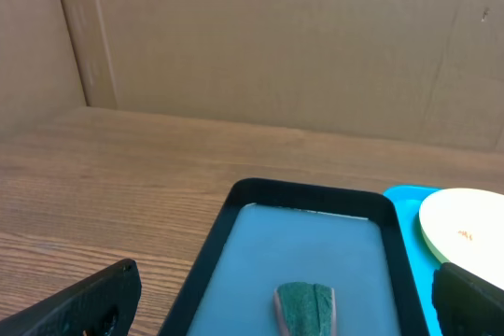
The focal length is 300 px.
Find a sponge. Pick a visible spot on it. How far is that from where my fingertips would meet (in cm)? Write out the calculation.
Where the fingertips would meet: pixel (285, 276), depth: about 9.5 cm
Sponge: pixel (305, 308), depth: about 23.7 cm
Forward = object depth - fingertip depth = 23.7 - 9.5 = 14.2 cm
Right of the fingertips: about 1.5 cm
Down from the fingertips: about 7.6 cm
Total distance = sqrt(forward^2 + right^2 + down^2) = sqrt(14.2^2 + 1.5^2 + 7.6^2) = 16.2 cm
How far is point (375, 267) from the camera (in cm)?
30.7
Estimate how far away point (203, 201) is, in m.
0.395
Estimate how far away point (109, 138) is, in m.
0.537
